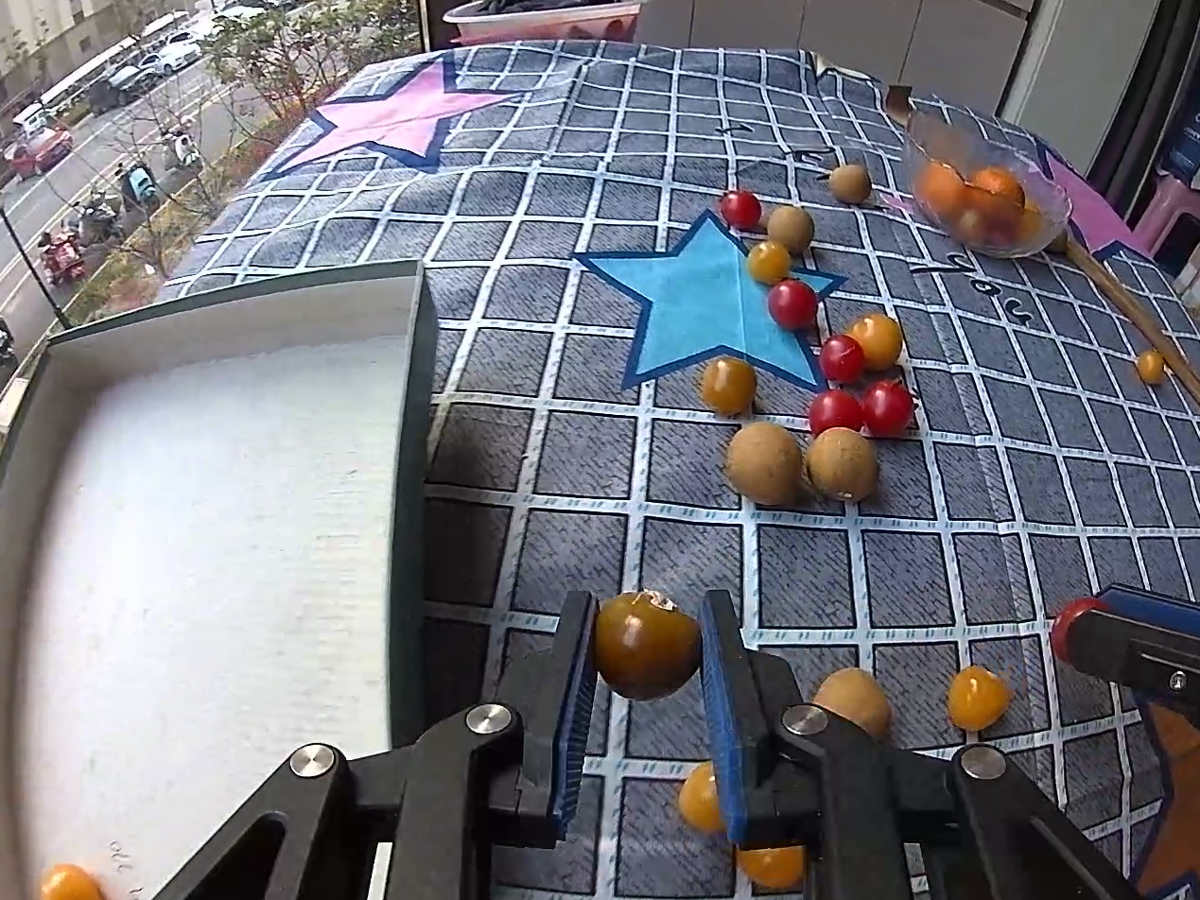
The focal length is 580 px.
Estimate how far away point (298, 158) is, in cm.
33.6
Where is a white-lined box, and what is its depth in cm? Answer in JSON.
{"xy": [200, 531], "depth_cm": 16.0}
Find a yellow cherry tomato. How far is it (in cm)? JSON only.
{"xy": [646, 647], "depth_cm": 10.7}
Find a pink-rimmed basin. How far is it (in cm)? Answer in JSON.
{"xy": [549, 16], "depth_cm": 73.9}
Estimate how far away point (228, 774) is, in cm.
12.1
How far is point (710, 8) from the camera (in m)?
1.180
